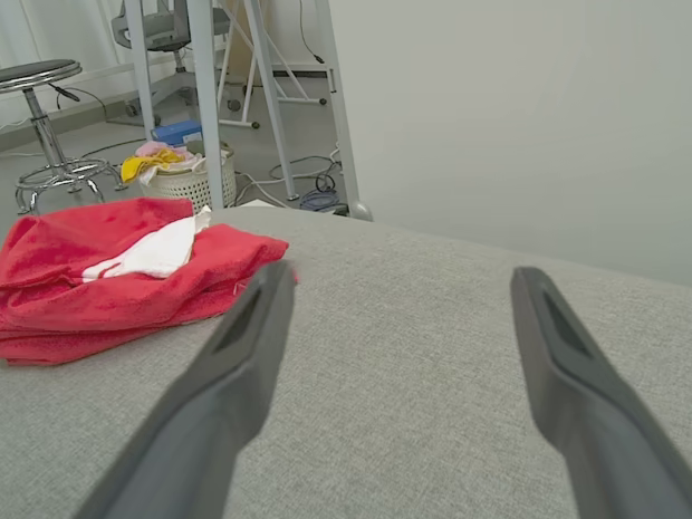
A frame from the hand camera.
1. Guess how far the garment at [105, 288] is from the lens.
Approximately 376 mm
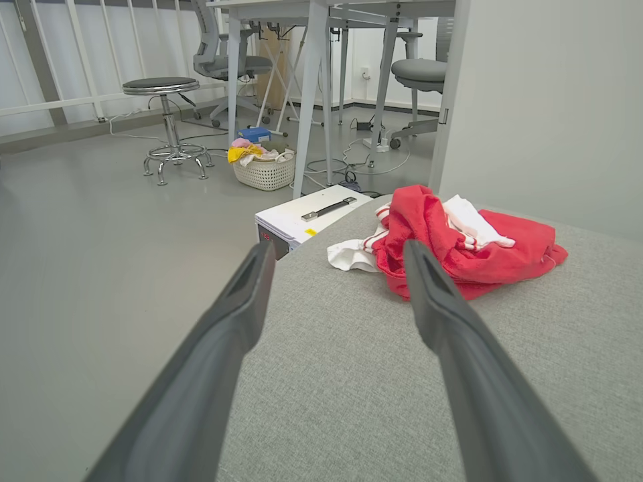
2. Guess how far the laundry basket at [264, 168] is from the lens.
Approximately 1397 mm
